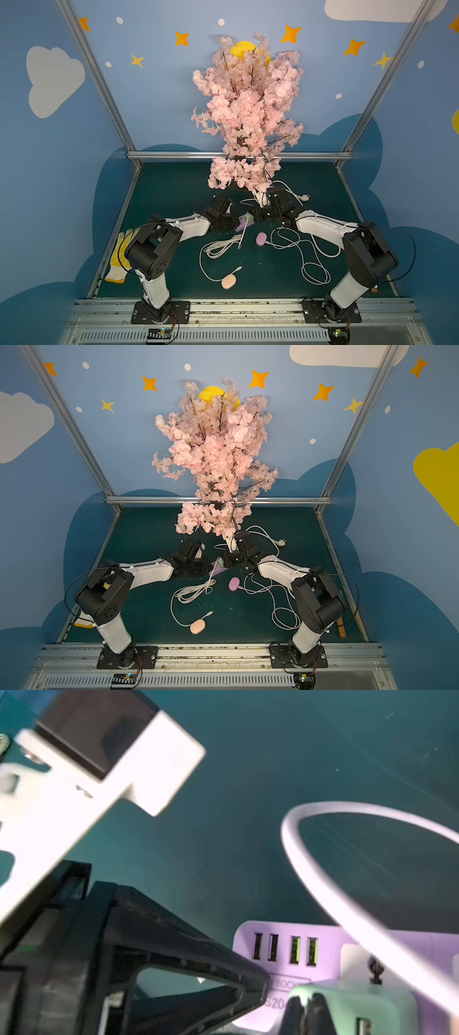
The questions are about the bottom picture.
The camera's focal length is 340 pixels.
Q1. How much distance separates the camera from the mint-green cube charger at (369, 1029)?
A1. Its depth is about 10.2 cm.

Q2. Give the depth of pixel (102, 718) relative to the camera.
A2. Looks like 11.9 cm.

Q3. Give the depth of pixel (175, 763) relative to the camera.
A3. Maybe 12.1 cm.

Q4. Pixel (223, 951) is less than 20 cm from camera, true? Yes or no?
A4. Yes.

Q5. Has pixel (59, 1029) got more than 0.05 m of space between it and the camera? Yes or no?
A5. Yes.

